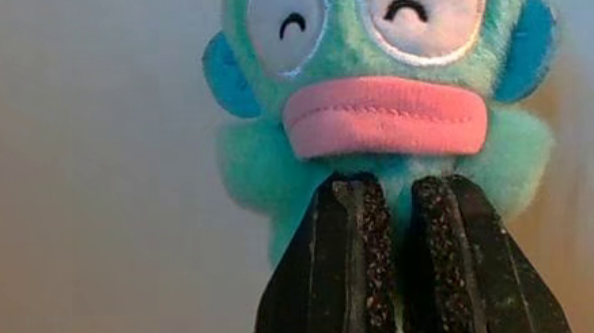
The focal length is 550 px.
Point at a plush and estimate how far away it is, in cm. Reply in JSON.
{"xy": [389, 25], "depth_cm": 9.6}
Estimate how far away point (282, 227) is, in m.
0.11
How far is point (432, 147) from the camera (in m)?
0.09
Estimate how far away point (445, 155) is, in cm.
9.6
